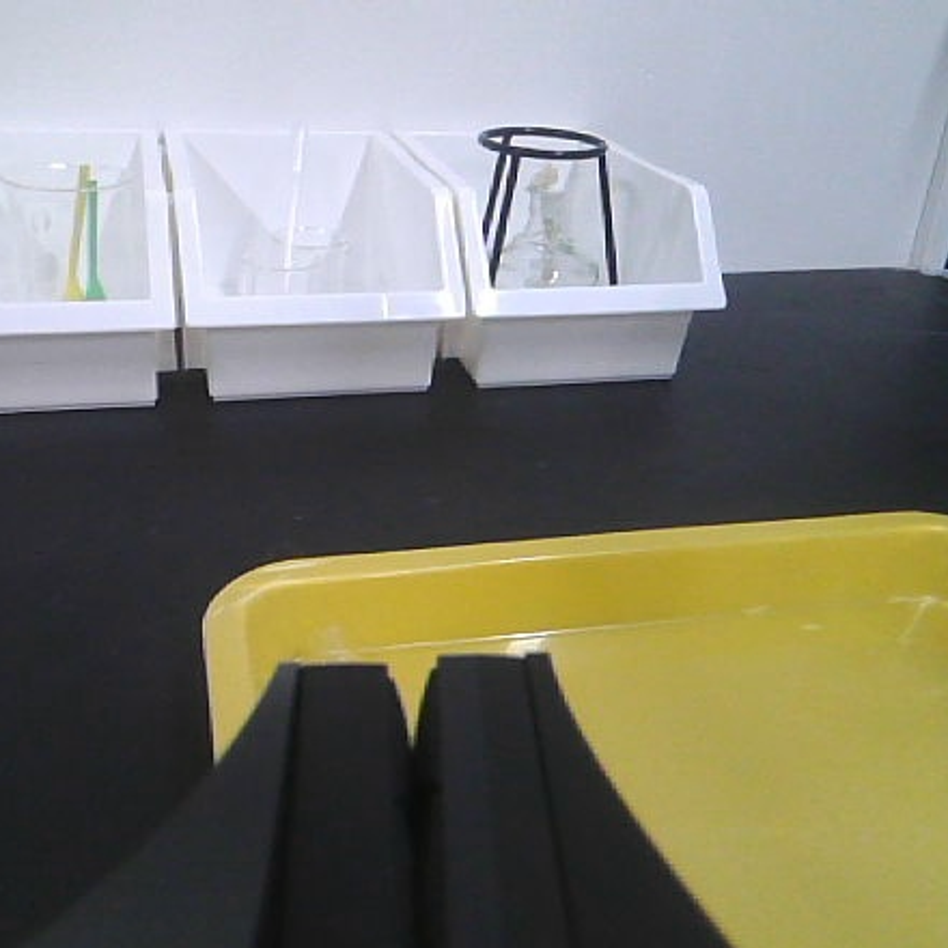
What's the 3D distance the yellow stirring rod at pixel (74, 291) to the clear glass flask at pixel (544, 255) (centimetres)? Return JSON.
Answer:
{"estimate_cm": 30.6}
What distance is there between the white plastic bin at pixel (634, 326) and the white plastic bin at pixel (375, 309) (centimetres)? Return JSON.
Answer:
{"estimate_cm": 16.6}
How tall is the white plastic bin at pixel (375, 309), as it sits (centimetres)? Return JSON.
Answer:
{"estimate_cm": 11.1}
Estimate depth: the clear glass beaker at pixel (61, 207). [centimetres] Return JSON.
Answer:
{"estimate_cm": 63.2}
